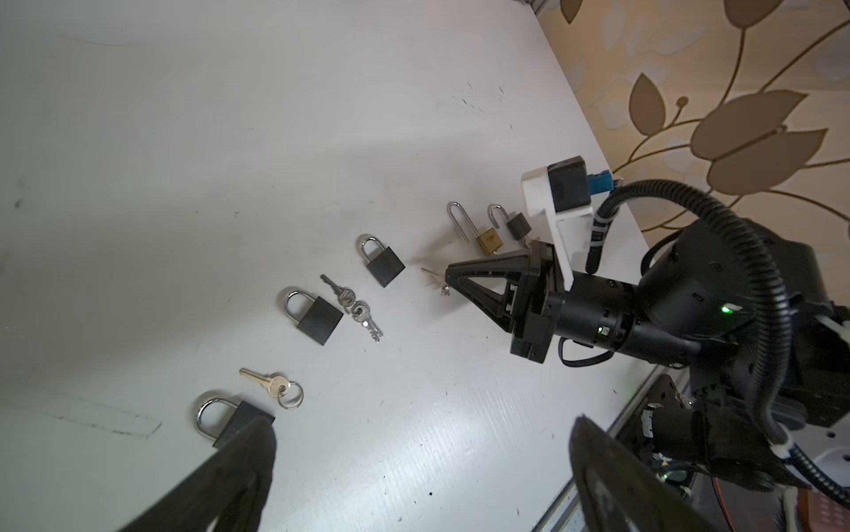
1. Placing a thin print of this photo face down on a lightbox and looking down through the paper, which side would the small key near <276, 385> appear on: right or left?
right
2. Sweeping your gaze up the frame from its lower edge, which would you notice first, the small key near <276, 385> or the black padlock near <385, 267>?
the small key
